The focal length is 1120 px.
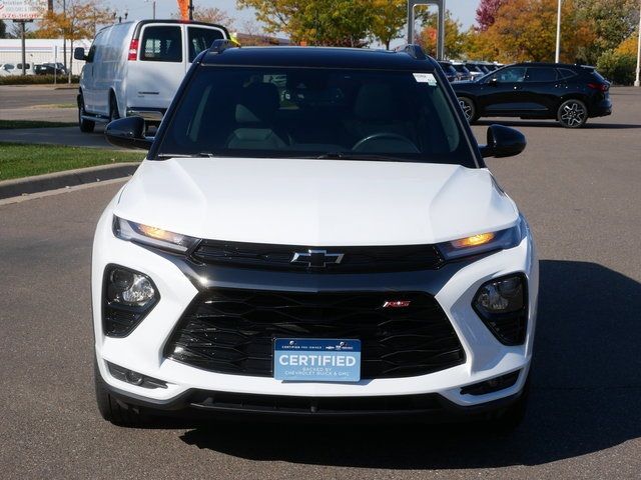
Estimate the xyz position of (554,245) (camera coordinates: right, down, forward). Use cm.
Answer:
(206, 5, 981)

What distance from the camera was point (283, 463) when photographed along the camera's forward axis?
14.6 ft

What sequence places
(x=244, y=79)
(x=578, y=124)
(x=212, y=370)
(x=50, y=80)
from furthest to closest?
(x=50, y=80), (x=578, y=124), (x=244, y=79), (x=212, y=370)

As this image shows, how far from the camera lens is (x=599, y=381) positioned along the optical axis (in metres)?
5.70

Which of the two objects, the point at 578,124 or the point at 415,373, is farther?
the point at 578,124

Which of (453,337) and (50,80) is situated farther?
(50,80)

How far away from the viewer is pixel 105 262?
4406 mm

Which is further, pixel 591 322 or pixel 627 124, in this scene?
pixel 627 124

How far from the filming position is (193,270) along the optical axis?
4172 millimetres

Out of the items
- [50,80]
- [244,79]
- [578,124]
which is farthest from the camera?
[50,80]

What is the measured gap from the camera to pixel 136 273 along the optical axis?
430 centimetres

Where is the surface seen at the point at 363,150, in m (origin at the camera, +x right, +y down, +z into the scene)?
(0.22, -0.45, 5.65)

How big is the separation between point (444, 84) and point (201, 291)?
8.12 ft

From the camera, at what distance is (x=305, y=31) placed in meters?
66.2

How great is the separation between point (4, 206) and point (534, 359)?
7147 mm

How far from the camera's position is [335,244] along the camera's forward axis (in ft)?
13.7

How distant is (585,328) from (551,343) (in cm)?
50

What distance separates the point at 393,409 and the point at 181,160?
1.80 meters

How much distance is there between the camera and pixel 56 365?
5.90m

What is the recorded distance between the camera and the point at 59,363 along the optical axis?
5.94 meters

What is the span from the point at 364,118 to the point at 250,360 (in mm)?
2076

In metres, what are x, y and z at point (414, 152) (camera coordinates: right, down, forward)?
(0.47, -0.44, 5.64)

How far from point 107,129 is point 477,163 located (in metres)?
2.21
